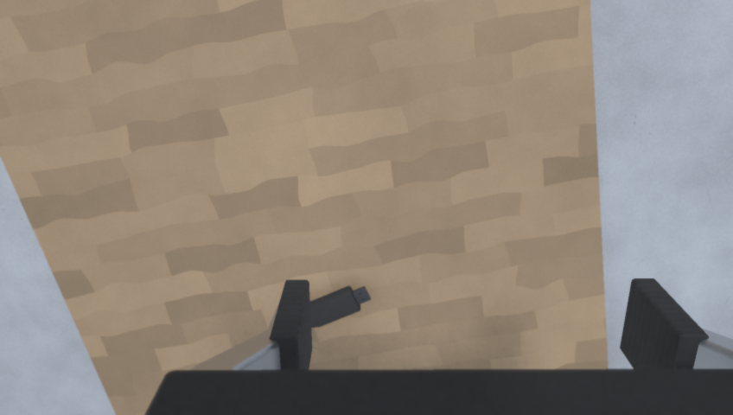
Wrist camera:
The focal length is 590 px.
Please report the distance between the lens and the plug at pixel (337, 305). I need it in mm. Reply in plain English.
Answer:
Somewhere near 296 millimetres.
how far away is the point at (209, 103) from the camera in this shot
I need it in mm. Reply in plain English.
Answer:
Roughly 265 millimetres.
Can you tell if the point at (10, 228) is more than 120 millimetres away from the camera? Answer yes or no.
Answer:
Yes.
